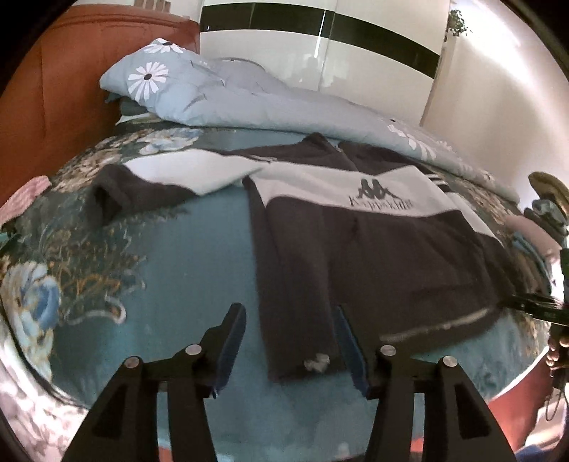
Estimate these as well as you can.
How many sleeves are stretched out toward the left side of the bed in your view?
One sleeve is stretched out toward the left.
Estimate the camera's range to the surface at (346,84). Answer in a sentence.
The distance from the camera to the surface at (346,84) is 1324 mm.
Find the real distance, not the image one, between the surface at (144,340) and the light blue daisy quilt located at (249,103). Answer in a sentence.
distance from the surface at (144,340) to the light blue daisy quilt located at (249,103) is roughly 691 mm
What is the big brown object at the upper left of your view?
It is the headboard of the bed.
Roughly how far is the surface at (170,376) from the floral bedspread located at (160,256) in the actual scene? Answer in a sentence.
The real-world distance between the surface at (170,376) and the floral bedspread located at (160,256) is approximately 189 mm.
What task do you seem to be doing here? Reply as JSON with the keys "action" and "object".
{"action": "fold", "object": "jacket"}
